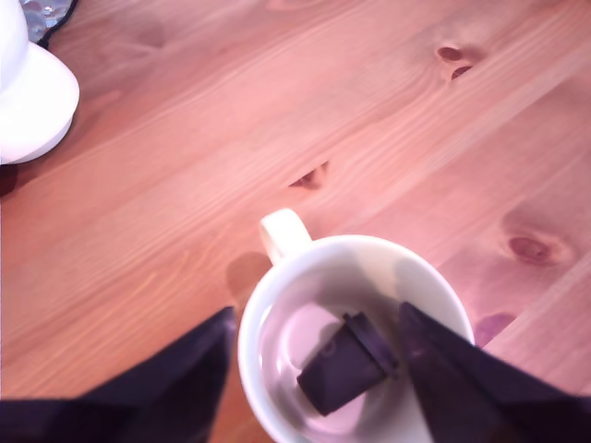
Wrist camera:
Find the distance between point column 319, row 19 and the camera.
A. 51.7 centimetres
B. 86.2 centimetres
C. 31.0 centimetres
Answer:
C.
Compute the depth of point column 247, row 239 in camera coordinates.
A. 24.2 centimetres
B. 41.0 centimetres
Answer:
A.
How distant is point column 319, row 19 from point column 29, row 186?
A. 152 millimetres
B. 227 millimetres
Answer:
B.
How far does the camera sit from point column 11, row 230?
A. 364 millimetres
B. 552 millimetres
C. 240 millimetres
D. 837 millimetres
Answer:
C.
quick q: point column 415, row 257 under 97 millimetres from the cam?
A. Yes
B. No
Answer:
B.
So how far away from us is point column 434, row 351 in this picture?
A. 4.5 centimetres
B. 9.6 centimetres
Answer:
B.
